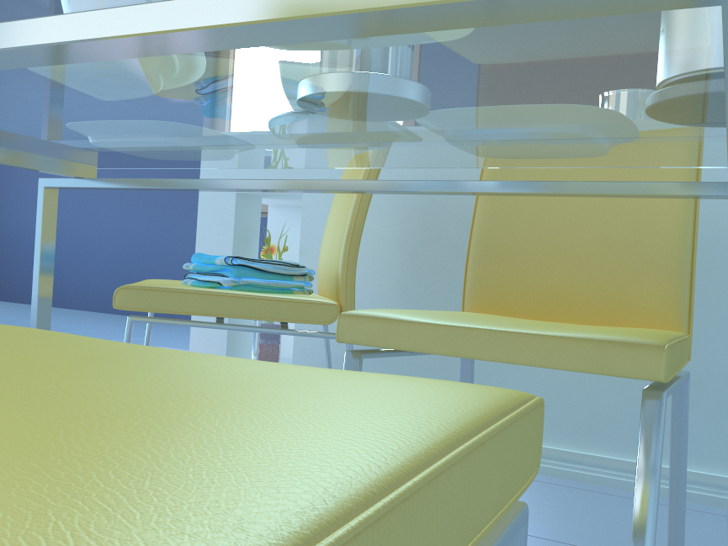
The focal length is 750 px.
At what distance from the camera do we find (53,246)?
1300 mm

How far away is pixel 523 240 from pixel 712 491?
0.73 metres

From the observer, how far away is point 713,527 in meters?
1.38

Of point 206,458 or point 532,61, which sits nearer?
point 206,458

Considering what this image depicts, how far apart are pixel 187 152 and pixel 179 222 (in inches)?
159

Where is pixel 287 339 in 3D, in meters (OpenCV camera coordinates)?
(-0.25, 0.21, 2.40)

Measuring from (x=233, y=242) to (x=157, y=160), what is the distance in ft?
3.09

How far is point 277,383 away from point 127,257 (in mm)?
5067

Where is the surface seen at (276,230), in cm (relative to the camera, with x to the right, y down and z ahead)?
(-28, -14, 243)

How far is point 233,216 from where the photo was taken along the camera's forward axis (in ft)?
6.78

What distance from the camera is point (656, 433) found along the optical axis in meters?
0.77

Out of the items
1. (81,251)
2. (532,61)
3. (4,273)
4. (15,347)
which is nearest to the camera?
(15,347)

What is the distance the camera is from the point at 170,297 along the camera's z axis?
49.7 inches

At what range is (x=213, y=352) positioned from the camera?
209 cm

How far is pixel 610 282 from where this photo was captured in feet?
3.79

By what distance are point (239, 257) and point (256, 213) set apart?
2.71 ft

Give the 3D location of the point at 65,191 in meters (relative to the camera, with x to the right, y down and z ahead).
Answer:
(-2.18, -0.59, 5.42)

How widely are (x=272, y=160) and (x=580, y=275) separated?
51 cm

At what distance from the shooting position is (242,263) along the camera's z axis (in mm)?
1351

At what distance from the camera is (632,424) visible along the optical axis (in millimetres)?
1596

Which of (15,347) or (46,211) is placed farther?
(46,211)

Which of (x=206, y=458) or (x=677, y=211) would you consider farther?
(x=677, y=211)

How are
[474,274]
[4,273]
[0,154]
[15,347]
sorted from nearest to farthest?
[15,347]
[0,154]
[474,274]
[4,273]
